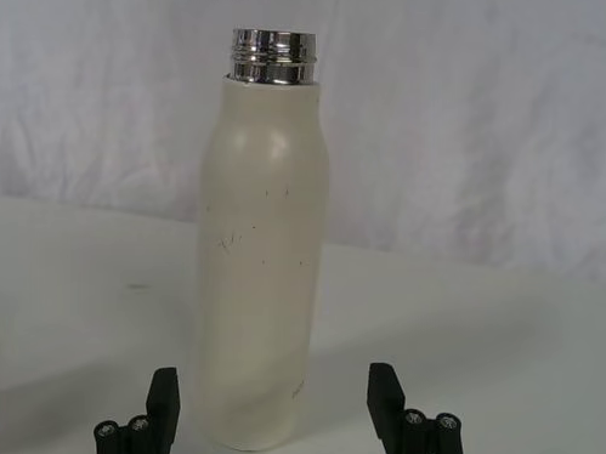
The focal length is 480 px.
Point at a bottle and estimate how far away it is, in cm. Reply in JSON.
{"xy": [266, 169], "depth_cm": 20.6}
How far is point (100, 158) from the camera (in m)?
0.651
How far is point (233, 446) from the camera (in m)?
0.268
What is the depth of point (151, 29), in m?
0.577
